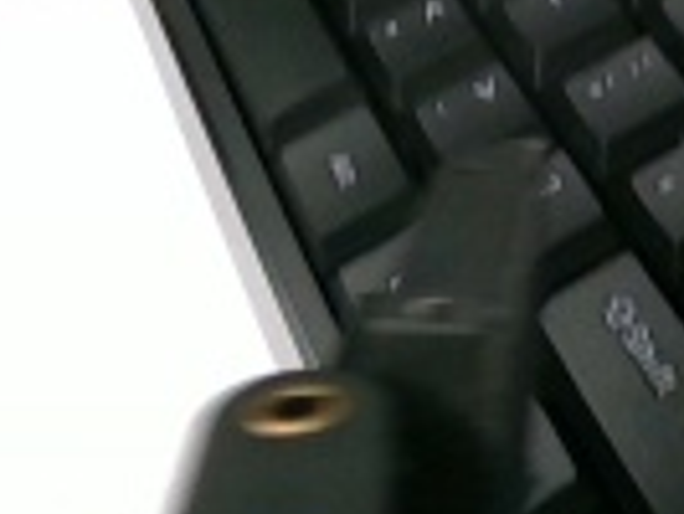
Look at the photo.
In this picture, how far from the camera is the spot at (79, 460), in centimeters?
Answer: About 17.4 centimeters.
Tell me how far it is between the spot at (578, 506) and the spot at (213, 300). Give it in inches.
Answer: About 2.9 inches.
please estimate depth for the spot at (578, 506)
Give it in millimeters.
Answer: About 125 millimeters.
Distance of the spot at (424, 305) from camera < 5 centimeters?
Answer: Nope.
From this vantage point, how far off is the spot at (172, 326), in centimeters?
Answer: About 18.1 centimeters.
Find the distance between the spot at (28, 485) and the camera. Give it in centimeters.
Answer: About 17.6 centimeters.
